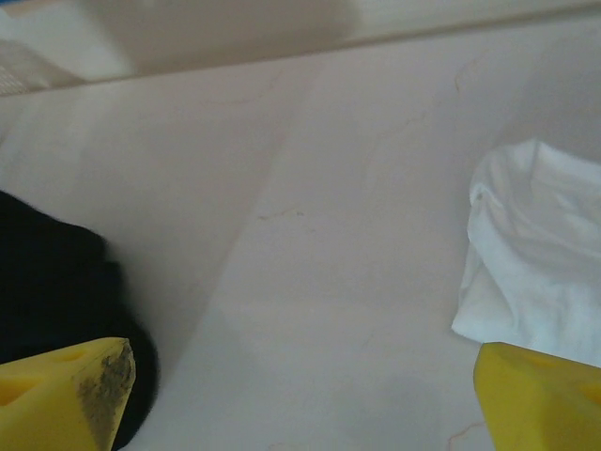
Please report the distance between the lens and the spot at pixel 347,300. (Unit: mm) 334 millimeters
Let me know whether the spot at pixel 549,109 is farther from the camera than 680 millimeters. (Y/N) N
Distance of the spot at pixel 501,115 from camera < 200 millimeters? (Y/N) N
